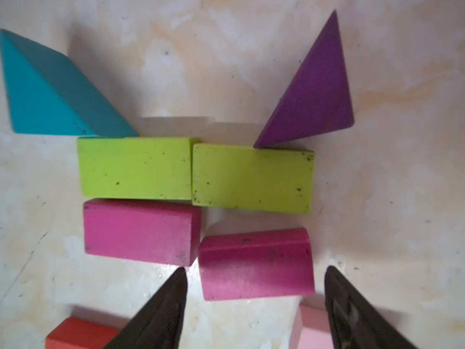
> Sweeping a sheet leftward across the whole view, which ends up covered last: the teal wedge located at 50,93 or the purple wedge located at 315,90?
the teal wedge
> Numbering the items starting from the image's right edge, which gets number 1, the teal wedge located at 50,93 or the purple wedge located at 315,90?
the purple wedge
